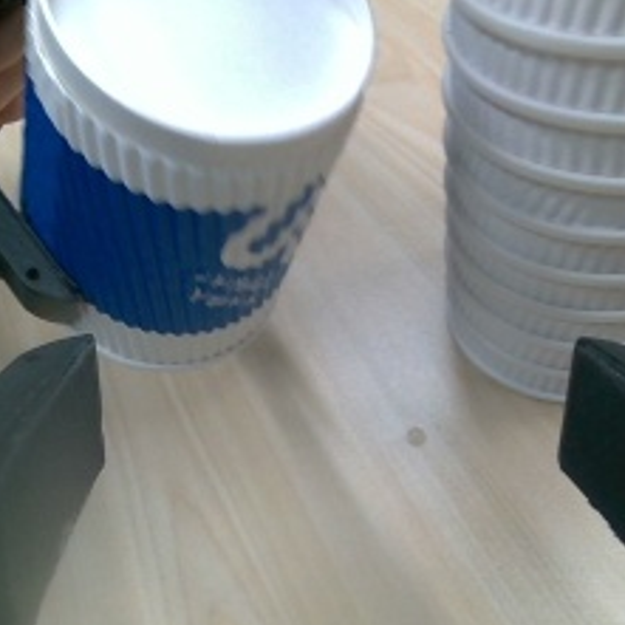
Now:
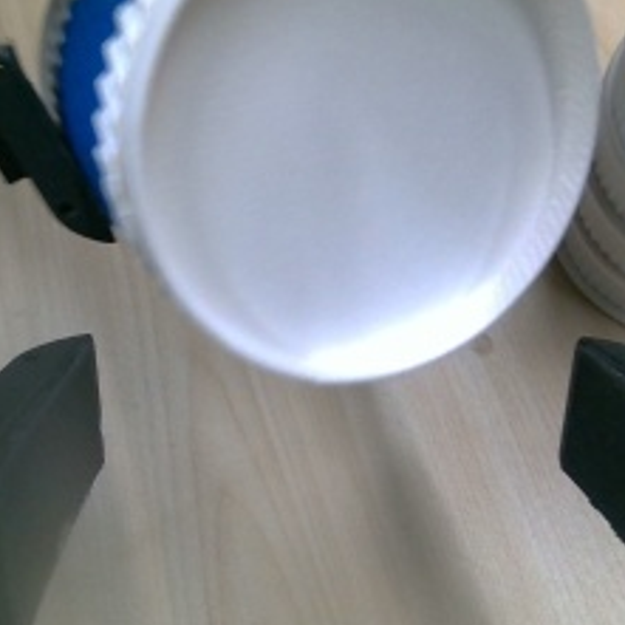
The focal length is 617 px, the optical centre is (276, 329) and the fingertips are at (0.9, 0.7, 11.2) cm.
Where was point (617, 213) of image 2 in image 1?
[487, 272]
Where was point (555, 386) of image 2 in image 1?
[485, 460]
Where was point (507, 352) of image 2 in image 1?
[438, 438]
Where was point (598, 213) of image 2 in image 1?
[473, 273]
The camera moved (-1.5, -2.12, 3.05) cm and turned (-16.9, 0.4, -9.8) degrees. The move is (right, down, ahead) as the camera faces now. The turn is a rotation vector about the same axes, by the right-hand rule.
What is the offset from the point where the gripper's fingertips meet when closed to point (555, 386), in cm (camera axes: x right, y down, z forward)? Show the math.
Same point in image 1: (485, 460)
Lens distortion: small
Corrected for the turn = (485, 460) rotated by (16.9, -0.4, 9.8) degrees = (466, 309)
Parallax in x = 466 − 555 = -89 px
Pixels from centre = 466 − 276 = 190 px
Depth = (focal length × move right − pixels from centre × move ahead) ÷ parallax = (617 × (-1.5) − 190 × 3.05) ÷ (-89) = (-925.5 − 579.5) ÷ (-89) = -1505 ÷ (-89) = 16.9 cm
Right of the camera = (x − centre x) × depth ÷ focal length = (555 − 276) × 16.9 ÷ 617 = 7.6 cm
Down from the camera = (y − centre y) × depth ÷ focal length = (386 − 329) × 16.9 ÷ 617 = 1.6 cm
From the fingertips = (right, down, depth) − fingertips = (7.6, 1.6, 16.9) − (0.9, 0.7, 11.2) = (6.7, 0.9, 5.7) cm
Would the fingertips close on that exact spot? no
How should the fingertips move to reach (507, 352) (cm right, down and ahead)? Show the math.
Same point in image 1: (438, 438)
Lens distortion: small
Corrected for the turn = (438, 438) rotated by (16.9, -0.4, 9.8) degrees = (426, 281)
Parallax in x = 426 − 507 = -81 px
Pixels from centre = 426 − 276 = 150 px
Depth = (focal length × move right − pixels from centre × move ahead) ÷ parallax = (617 × (-1.5) − 150 × 3.05) ÷ (-81) = (-925.5 − 457.5) ÷ (-81) = -1383 ÷ (-81) = 17.1 cm
Right of the camera = (x − centre x) × depth ÷ focal length = (507 − 276) × 17.1 ÷ 617 = 6.4 cm
Down from the camera = (y − centre y) × depth ÷ focal length = (352 − 329) × 17.1 ÷ 617 = 0.6 cm
From the fingertips = (right, down, depth) − fingertips = (6.4, 0.6, 17.1) − (0.9, 0.7, 11.2) = (5.5, -0.1, 5.9) cm
Would the fingertips close on that exact spot? no
